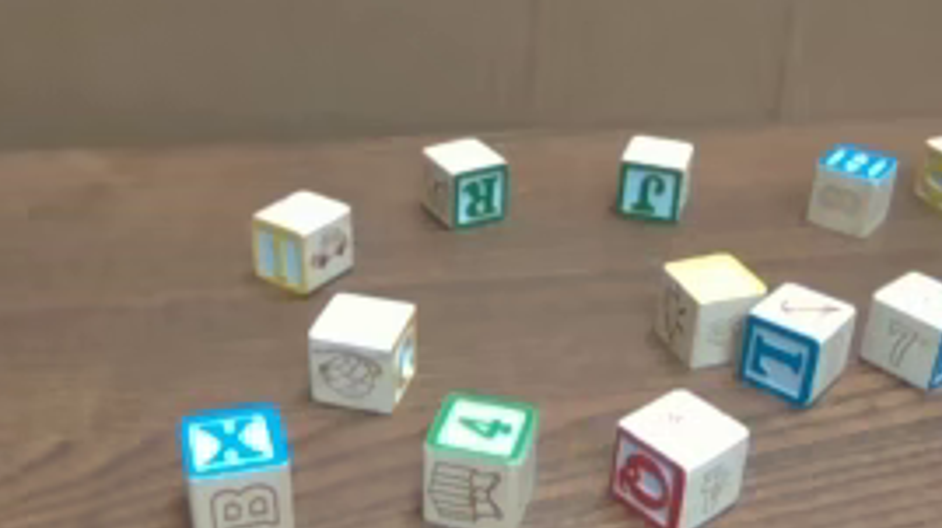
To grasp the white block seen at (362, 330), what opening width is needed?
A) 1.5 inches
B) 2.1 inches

A

